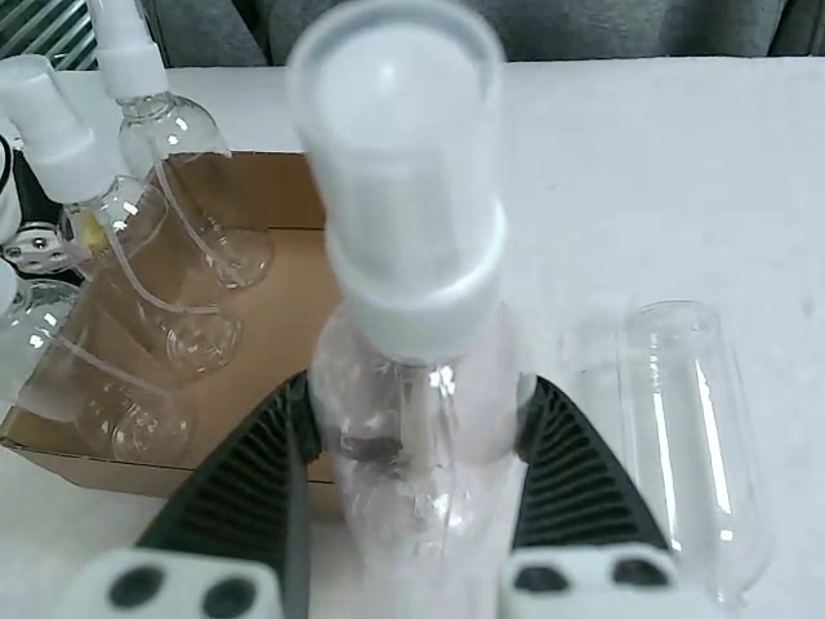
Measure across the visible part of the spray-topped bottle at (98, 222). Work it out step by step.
Physical span ≈ 3.9 cm
Opposite edges: (65, 250), (146, 185)
Span in pixels = √((146 - 65)² + (250 - 185)²) = 104 px
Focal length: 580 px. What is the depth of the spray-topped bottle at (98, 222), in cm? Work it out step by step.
Depth = focal length × physical span / span in pixels = 580 × 3.9 / 104 = 21.8 cm
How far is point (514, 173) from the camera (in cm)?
34.6
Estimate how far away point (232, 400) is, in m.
0.274
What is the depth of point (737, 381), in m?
0.253
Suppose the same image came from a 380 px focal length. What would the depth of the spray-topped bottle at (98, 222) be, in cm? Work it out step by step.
Depth = focal length × physical span / span in pixels = 380 × 3.9 / 104 = 14.2 cm
